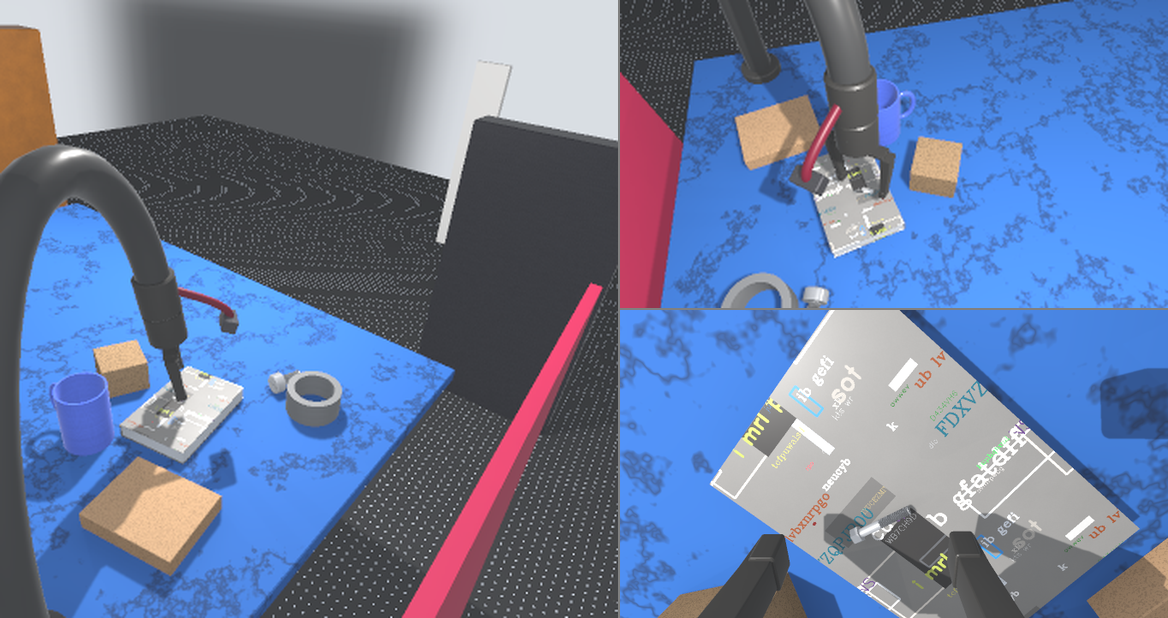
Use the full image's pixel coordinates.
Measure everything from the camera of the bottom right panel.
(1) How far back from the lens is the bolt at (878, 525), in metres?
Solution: 0.166m
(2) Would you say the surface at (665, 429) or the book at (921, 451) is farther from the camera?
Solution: the surface at (665, 429)
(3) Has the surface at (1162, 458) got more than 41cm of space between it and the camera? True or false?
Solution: false
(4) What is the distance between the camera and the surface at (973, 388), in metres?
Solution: 0.149m
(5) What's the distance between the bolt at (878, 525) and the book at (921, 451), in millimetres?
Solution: 44mm
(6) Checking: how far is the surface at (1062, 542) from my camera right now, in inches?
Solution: 6.8in
